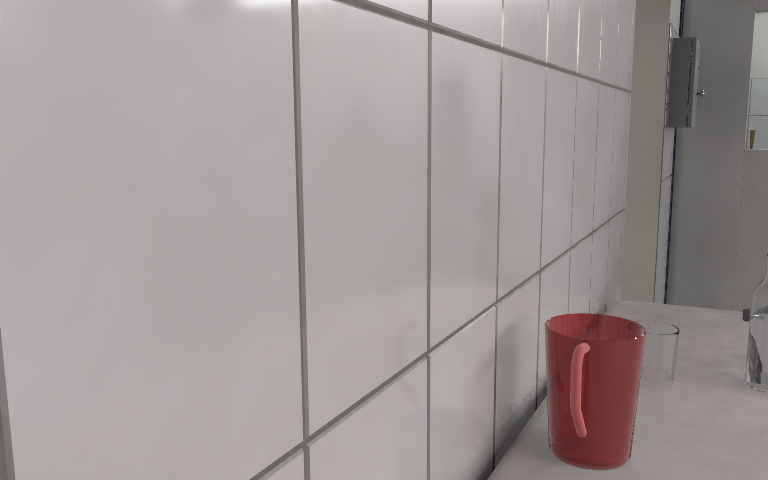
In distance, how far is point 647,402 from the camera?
1.059 m

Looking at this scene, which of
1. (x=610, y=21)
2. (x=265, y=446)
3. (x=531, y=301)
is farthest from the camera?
(x=610, y=21)

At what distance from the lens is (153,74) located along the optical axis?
1.107ft

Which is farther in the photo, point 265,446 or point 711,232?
point 711,232

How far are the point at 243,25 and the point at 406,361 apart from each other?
352 mm

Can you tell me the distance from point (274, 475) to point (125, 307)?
18.2 cm

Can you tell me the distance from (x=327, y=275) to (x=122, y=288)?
189mm

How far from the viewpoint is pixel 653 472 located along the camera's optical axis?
844 millimetres

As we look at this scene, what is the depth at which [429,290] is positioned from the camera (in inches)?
26.53

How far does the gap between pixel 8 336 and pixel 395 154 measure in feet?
1.197

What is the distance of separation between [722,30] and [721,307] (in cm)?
127.5

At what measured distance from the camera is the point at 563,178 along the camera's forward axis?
1169mm

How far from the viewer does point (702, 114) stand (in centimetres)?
315.5

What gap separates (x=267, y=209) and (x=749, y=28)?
3223 millimetres

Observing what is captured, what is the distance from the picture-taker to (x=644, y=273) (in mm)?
2882

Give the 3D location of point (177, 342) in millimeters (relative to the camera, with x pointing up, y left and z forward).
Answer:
(-55, 110, 365)

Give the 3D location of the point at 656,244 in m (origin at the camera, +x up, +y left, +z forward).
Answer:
(-0.019, -1.136, 2.843)

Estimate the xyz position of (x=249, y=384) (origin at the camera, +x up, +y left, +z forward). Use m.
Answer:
(-0.090, 0.083, 0.423)

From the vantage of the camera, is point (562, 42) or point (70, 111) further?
point (562, 42)

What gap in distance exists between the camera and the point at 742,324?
1473 millimetres

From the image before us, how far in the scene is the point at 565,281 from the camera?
4.070 ft

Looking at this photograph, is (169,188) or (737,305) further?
(737,305)

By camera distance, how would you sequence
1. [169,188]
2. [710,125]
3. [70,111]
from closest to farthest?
[70,111] → [169,188] → [710,125]
